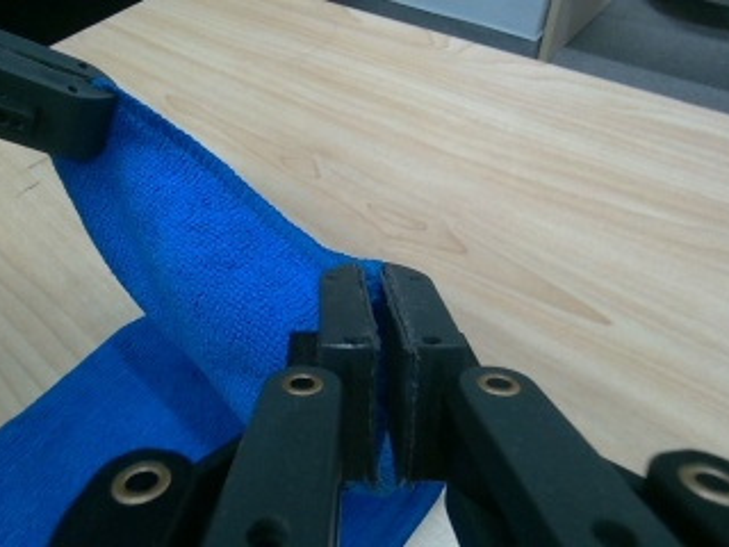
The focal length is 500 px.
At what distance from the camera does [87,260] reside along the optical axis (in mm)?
259

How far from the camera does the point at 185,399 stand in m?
0.204

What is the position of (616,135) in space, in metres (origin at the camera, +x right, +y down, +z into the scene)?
(0.151, -0.083, 0.309)

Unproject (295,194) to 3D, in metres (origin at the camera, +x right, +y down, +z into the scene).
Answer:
(-0.041, -0.046, 0.286)

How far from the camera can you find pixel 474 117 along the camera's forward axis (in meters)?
0.326

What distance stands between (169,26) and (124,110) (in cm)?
35.2

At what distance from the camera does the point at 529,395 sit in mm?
68

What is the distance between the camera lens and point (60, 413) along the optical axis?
0.201 meters

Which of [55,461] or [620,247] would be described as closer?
[55,461]

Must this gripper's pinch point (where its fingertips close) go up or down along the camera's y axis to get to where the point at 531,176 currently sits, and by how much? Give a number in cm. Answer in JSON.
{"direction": "up", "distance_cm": 6.2}

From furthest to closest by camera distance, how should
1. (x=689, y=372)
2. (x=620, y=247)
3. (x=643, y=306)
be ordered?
(x=620, y=247) > (x=643, y=306) > (x=689, y=372)

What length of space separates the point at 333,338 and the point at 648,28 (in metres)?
1.825

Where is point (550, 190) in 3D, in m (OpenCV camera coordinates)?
(0.102, -0.046, 0.281)

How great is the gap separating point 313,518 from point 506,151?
0.289 metres

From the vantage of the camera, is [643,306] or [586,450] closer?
[586,450]

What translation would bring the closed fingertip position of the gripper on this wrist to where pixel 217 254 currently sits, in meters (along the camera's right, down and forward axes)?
(-0.035, -0.011, 0.002)

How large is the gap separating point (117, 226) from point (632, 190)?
260mm

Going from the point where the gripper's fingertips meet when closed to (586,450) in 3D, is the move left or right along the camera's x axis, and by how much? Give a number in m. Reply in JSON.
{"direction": "right", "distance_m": 0.025}

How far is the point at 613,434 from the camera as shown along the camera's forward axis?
0.647 ft

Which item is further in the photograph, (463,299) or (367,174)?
(367,174)

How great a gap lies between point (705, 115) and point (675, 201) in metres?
0.086

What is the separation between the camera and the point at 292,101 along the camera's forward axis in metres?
0.347

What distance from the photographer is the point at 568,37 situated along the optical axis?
1.483 metres

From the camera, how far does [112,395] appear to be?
8.14 inches

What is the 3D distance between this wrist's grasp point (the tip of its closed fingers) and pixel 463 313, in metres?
0.129

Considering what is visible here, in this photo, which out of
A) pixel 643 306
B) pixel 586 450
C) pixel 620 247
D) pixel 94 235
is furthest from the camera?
pixel 620 247
